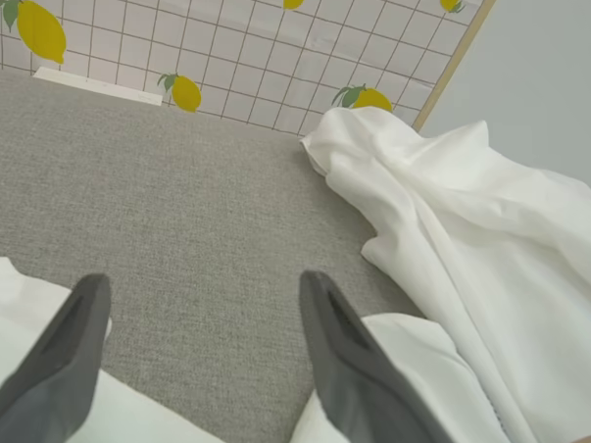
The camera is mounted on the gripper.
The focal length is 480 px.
Judging by eye, pixel 128,289 is 19.2 cm from the camera.
Pixel 517,106 sits 116.4 cm from the camera.
From the lens, pixel 35,187 is about 22.1 cm away.
The distance from pixel 436,318 to pixel 281,42 is 67.9 cm.
